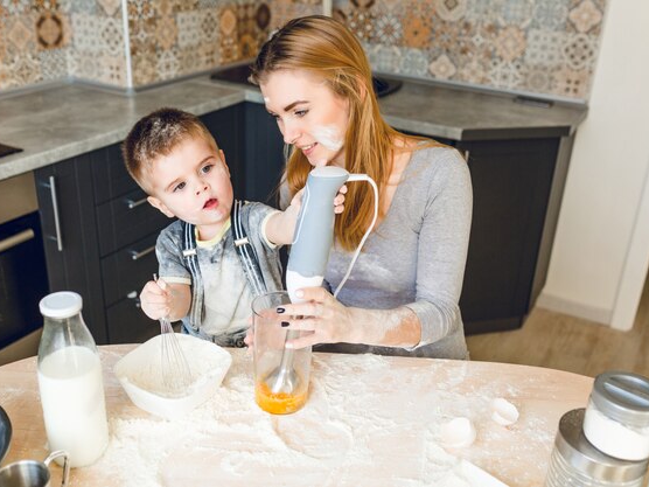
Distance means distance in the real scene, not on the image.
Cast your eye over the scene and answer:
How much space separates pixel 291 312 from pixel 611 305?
86.7 inches

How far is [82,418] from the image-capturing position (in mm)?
900

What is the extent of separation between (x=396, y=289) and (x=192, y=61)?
5.63 feet

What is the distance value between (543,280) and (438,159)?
1715 millimetres

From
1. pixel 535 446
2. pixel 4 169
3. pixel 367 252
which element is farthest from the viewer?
pixel 4 169

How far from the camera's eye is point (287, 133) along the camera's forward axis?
1326mm

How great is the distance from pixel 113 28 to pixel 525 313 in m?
1.89

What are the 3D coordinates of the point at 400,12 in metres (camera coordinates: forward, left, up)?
(2.83, -0.31, 0.94)

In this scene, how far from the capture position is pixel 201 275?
1.33 meters

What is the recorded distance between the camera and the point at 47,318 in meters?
0.84

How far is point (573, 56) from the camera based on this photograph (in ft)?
8.46

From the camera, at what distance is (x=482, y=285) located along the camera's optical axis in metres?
2.61

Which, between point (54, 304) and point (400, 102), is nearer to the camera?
point (54, 304)

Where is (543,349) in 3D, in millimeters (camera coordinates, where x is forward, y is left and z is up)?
(2674, -841, -408)

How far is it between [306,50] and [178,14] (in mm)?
1586

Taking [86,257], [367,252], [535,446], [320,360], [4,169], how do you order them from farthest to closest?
[86,257] > [4,169] > [367,252] > [320,360] > [535,446]

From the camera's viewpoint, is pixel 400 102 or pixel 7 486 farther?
pixel 400 102

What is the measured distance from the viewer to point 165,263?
51.6 inches

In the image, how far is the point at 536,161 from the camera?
7.89ft

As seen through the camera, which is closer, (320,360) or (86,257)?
(320,360)

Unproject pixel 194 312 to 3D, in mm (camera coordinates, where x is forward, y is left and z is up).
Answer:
(1337, 252, -133)

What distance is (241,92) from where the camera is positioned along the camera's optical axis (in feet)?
8.47

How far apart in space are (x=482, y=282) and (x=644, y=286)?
3.44 ft
